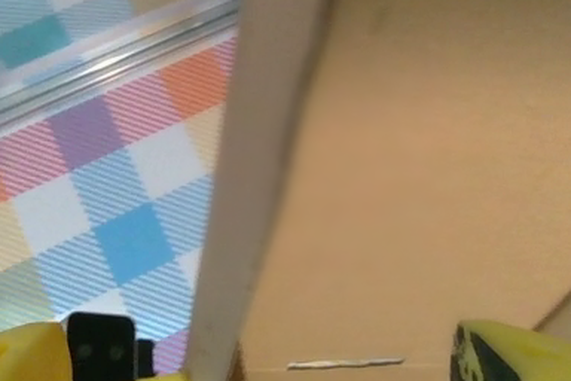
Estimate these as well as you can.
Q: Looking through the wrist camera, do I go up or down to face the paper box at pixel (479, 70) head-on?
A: up
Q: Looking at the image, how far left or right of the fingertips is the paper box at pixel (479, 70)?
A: 6.0 centimeters right
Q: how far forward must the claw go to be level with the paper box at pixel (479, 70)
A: 8.1 centimeters
